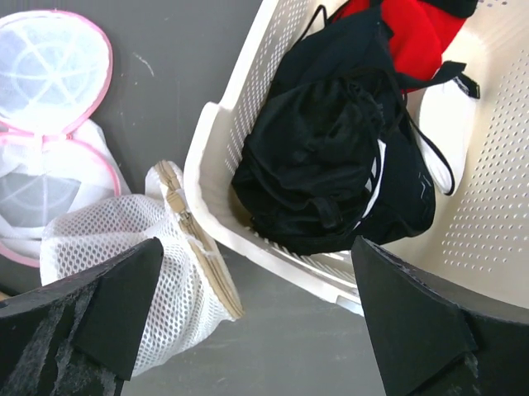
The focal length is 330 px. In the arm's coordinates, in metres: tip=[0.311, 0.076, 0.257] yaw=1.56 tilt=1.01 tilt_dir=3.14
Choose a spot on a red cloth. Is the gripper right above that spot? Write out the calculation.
Red cloth: at (425, 29)
Where the gripper would land: (258, 245)
Error right in the image ≈ 0.172 m
Error up in the image ≈ 0.227 m
Image right, in the arm's axes = (cos(yaw), sin(yaw)) = (cos(1.56), sin(1.56)) = (0.011, 1.000)
Image up, in the arm's axes = (-sin(yaw), cos(yaw)) = (-1.000, 0.011)
Move = error right · image right + error up · image up = 0.172 · (0.011, 1.000) + 0.227 · (-1.000, 0.011) = (-0.225, 0.174) m
Target = tip + move = (0.311, 0.076) + (-0.225, 0.174) = (0.086, 0.250) m
Length of the move = √((-0.225)² + 0.174²) = 0.284 m
Lined up (within 0.02 m)? 0.284 ≥ 0.02, so no
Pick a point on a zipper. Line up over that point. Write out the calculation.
Zipper: at (212, 266)
Where the gripper would land: (258, 245)
Error right in the image ≈ -0.036 m
Error up in the image ≈ -0.016 m
Image right, in the arm's axes = (cos(yaw), sin(yaw)) = (cos(1.56), sin(1.56)) = (0.011, 1.000)
Image up, in the arm's axes = (-sin(yaw), cos(yaw)) = (-1.000, 0.011)
Move = error right · image right + error up · image up = -0.036 · (0.011, 1.000) + (-0.016) · (-1.000, 0.011) = (0.016, -0.036) m
Target = tip + move = (0.311, 0.076) + (0.016, -0.036) = (0.327, 0.040) m
Length of the move = √(0.016² + (-0.036)²) = 0.039 m
Lined up before moving (within 0.02 m)? 0.039 ≥ 0.02, so no
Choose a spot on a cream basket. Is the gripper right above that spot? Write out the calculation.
Cream basket: at (474, 247)
Where the gripper would land: (258, 245)
Error right in the image ≈ 0.200 m
Error up in the image ≈ -0.001 m
Image right, in the arm's axes = (cos(yaw), sin(yaw)) = (cos(1.56), sin(1.56)) = (0.011, 1.000)
Image up, in the arm's axes = (-sin(yaw), cos(yaw)) = (-1.000, 0.011)
Move = error right · image right + error up · image up = 0.200 · (0.011, 1.000) + (-0.001) · (-1.000, 0.011) = (0.003, 0.200) m
Target = tip + move = (0.311, 0.076) + (0.003, 0.200) = (0.314, 0.276) m
Length of the move = √(0.003² + 0.200²) = 0.200 m
Lined up (within 0.02 m)? 0.200 ≥ 0.02, so no
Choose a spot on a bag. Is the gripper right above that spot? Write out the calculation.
Bag: at (195, 297)
Where the gripper would land: (258, 245)
Error right in the image ≈ -0.052 m
Error up in the image ≈ -0.043 m
Image right, in the arm's axes = (cos(yaw), sin(yaw)) = (cos(1.56), sin(1.56)) = (0.011, 1.000)
Image up, in the arm's axes = (-sin(yaw), cos(yaw)) = (-1.000, 0.011)
Move = error right · image right + error up · image up = -0.052 · (0.011, 1.000) + (-0.043) · (-1.000, 0.011) = (0.042, -0.052) m
Target = tip + move = (0.311, 0.076) + (0.042, -0.052) = (0.353, 0.024) m
Length of the move = √(0.042² + (-0.052)²) = 0.067 m
Lined up (within 0.02 m)? 0.067 ≥ 0.02, so no
